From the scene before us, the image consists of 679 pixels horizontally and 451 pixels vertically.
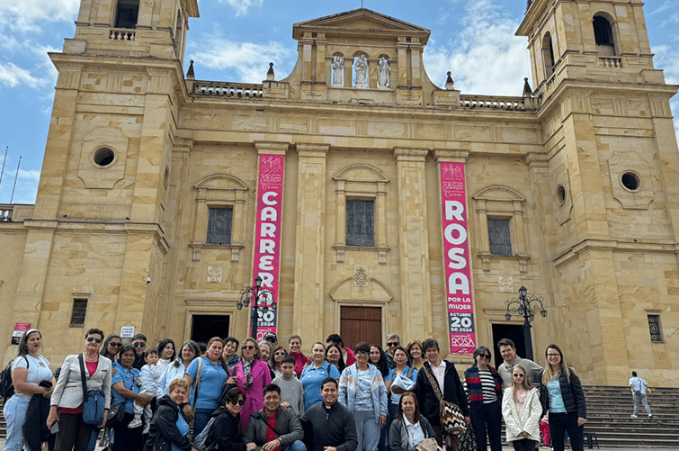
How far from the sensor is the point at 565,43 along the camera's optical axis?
22.4m

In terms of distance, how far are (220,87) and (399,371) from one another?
1838cm

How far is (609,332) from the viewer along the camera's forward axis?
18311 millimetres

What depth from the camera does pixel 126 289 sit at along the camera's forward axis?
697 inches

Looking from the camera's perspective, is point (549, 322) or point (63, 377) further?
point (549, 322)

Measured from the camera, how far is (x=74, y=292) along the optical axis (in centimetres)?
1778

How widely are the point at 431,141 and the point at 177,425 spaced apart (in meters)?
18.5

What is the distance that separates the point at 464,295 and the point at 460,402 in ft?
45.4

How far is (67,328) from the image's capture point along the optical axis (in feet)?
56.9

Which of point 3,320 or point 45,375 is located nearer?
point 45,375

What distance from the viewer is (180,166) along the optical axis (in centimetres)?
2167

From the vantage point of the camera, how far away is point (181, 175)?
21.6 m

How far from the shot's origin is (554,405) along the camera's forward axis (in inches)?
267

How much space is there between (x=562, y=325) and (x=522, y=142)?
7.52 m

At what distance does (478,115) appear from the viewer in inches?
904

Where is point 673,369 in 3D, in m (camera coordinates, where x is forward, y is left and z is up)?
(18.36, -10.87, -4.69)

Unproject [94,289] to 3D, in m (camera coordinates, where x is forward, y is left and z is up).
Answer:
(17.83, 7.92, -2.07)

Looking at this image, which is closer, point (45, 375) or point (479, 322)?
point (45, 375)

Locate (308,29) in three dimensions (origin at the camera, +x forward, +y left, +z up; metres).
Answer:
(23.42, 1.32, 8.21)

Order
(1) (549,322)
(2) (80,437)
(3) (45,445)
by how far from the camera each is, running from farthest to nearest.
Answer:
(1) (549,322), (3) (45,445), (2) (80,437)

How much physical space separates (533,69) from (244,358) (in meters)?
23.5

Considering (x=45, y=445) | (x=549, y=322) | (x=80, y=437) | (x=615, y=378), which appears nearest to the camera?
(x=80, y=437)

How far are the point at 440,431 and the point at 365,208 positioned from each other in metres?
15.8
